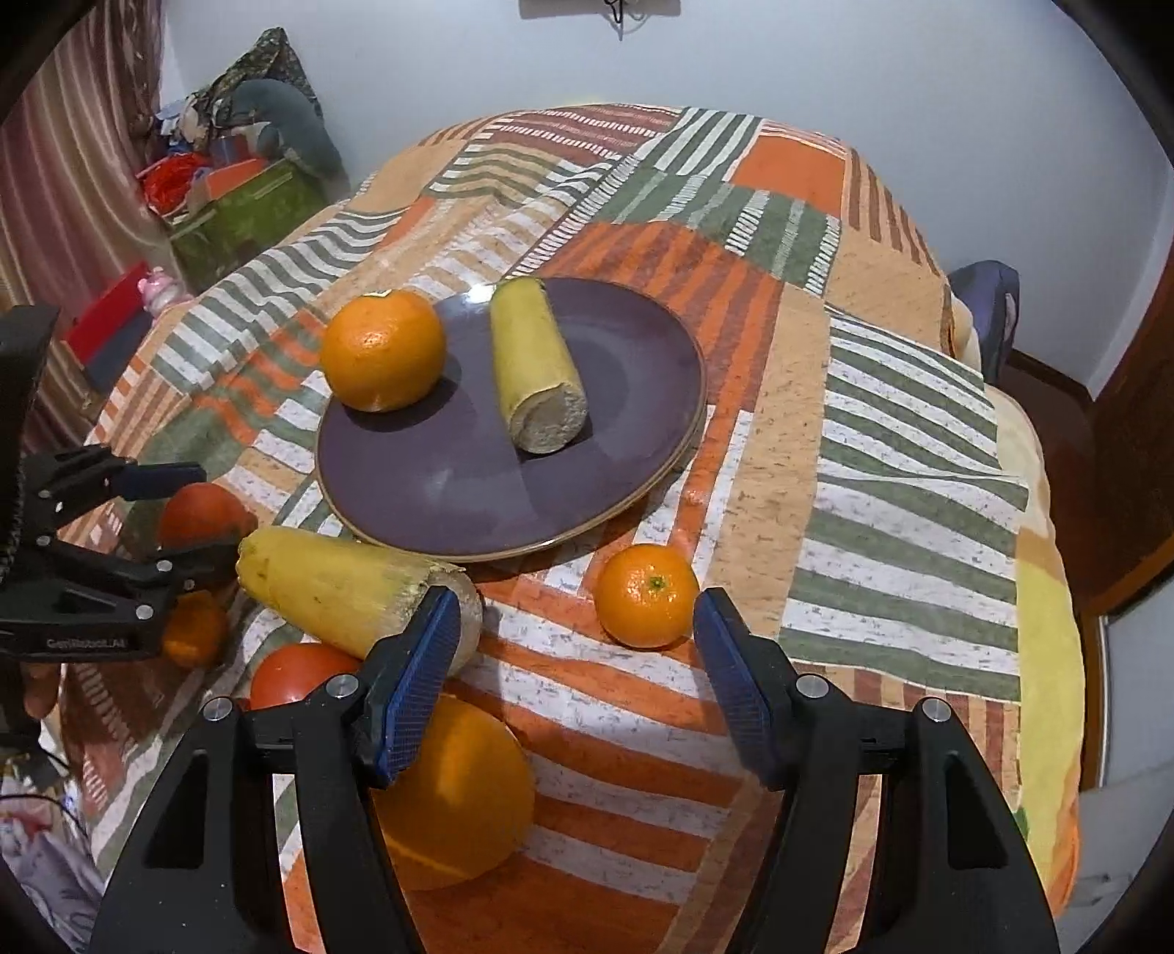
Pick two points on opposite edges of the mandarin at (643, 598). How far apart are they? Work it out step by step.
Actual size: about 3.4 cm
Edge pixels: (634, 649), (655, 543)
Size in pixels = sqrt((655 - 634)^2 + (649 - 543)^2) = 108 px
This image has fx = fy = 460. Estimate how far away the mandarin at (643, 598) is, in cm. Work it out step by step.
Depth = focal length * actual size / size in pixels = 460 * 3.4 / 108 = 14.5 cm
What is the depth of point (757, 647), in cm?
8.6
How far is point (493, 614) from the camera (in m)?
0.154
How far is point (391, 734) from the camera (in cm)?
6.6
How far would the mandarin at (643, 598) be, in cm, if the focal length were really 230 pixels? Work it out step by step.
Depth = focal length * actual size / size in pixels = 230 * 3.4 / 108 = 7.2 cm
